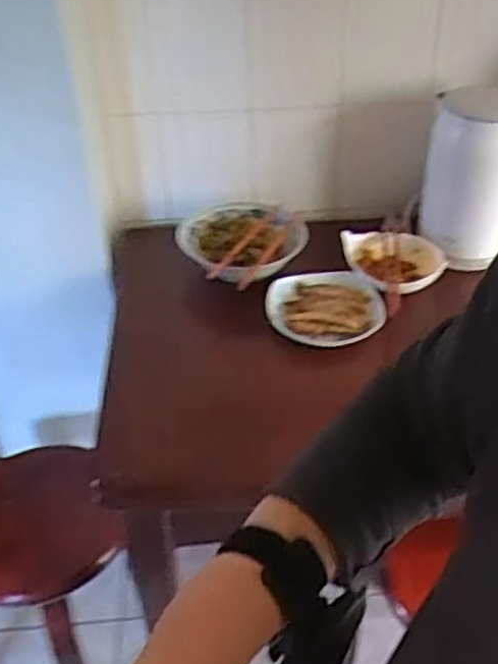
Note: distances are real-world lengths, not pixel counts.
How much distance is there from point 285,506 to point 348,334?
1.955 ft

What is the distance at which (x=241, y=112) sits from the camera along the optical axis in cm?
121.7

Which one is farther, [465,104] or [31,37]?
[465,104]

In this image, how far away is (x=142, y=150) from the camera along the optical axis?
4.156 feet

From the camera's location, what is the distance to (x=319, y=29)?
112.7cm

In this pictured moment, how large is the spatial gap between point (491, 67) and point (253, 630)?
3.250 ft

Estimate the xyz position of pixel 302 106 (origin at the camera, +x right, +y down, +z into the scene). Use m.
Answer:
(0.095, -0.396, 1.251)

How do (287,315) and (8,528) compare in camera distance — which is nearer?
(287,315)

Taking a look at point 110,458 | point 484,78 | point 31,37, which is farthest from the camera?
point 110,458

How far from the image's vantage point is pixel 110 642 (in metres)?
1.411

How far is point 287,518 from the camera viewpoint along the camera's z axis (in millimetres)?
428

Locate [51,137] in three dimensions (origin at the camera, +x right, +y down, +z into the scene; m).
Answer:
(-0.313, -0.309, 1.164)

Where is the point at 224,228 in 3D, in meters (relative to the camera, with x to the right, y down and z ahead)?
(-0.039, -0.168, 1.176)

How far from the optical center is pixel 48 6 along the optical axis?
3.016 ft

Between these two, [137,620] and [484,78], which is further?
[137,620]

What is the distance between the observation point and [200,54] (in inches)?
43.40

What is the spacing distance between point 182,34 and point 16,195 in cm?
41.8

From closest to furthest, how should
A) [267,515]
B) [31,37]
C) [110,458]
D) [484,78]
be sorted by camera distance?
[267,515], [31,37], [484,78], [110,458]

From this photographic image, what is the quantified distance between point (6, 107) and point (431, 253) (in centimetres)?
70.7

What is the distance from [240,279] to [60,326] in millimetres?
357

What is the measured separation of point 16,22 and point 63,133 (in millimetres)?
249

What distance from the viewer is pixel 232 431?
1427 mm

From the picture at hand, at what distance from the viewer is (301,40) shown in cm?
113.2
